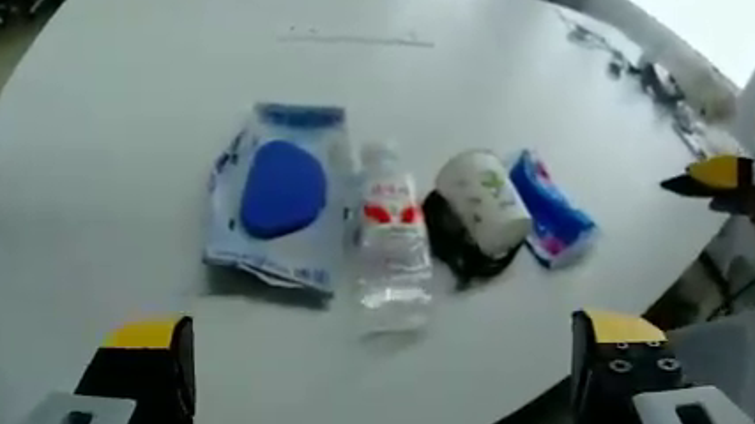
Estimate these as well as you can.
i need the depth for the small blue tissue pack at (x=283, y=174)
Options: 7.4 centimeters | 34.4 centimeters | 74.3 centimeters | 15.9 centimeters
34.4 centimeters
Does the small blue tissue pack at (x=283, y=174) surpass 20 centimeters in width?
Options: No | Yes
No
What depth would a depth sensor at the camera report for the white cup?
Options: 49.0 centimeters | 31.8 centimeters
31.8 centimeters
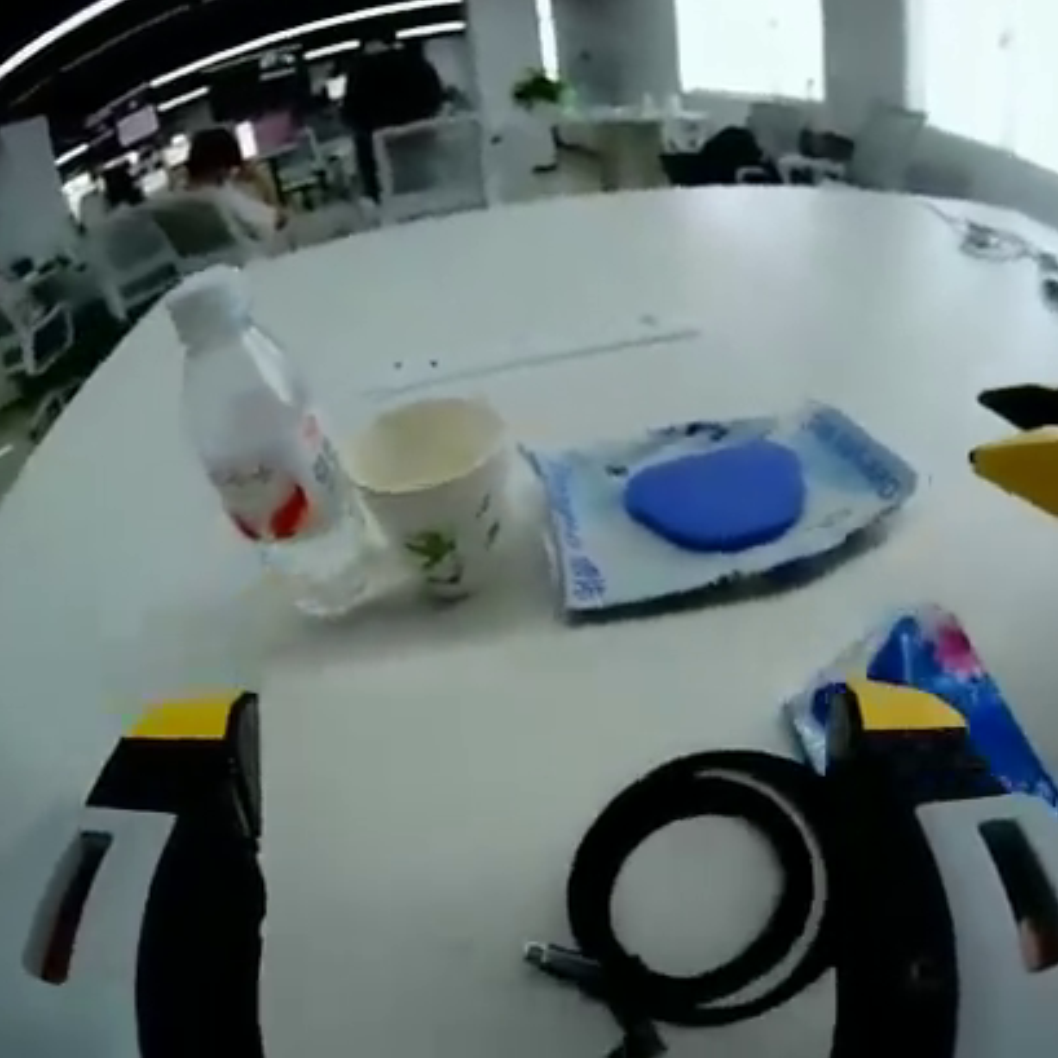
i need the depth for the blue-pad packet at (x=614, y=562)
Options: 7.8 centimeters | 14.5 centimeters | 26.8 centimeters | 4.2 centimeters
26.8 centimeters
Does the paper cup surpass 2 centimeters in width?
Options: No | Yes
Yes
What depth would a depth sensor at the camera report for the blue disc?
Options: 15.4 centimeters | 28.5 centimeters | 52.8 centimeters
28.5 centimeters
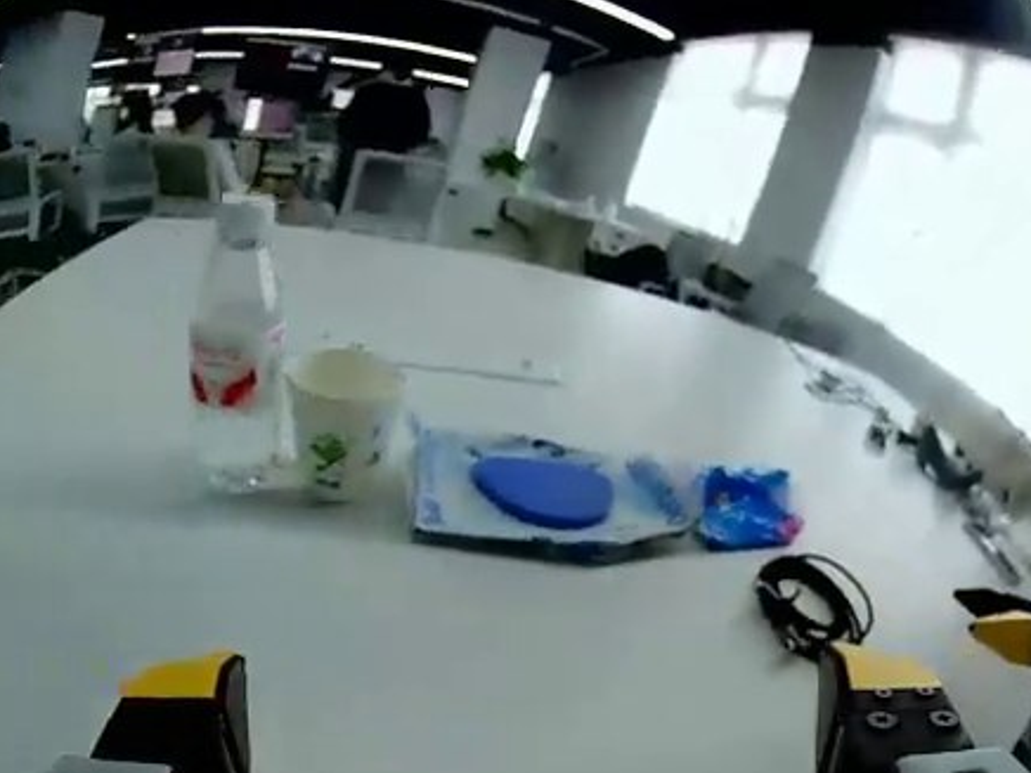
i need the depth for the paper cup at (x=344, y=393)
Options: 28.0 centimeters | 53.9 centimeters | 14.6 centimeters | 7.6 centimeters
28.0 centimeters
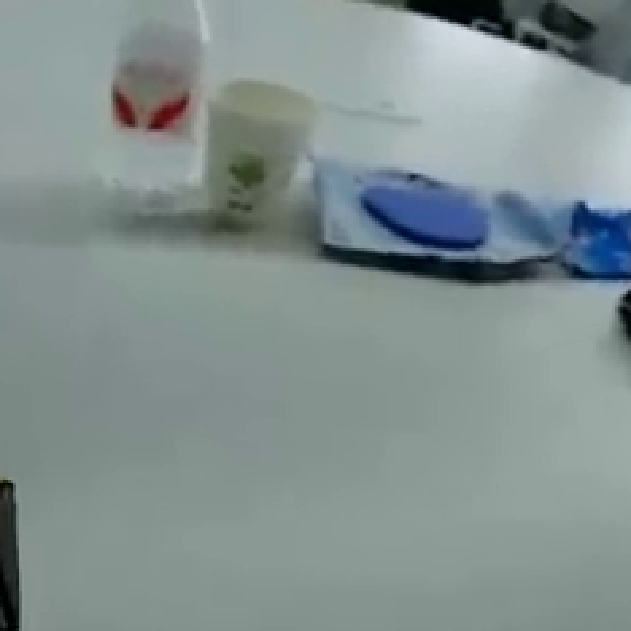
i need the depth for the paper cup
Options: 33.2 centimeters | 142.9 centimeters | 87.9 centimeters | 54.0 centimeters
33.2 centimeters
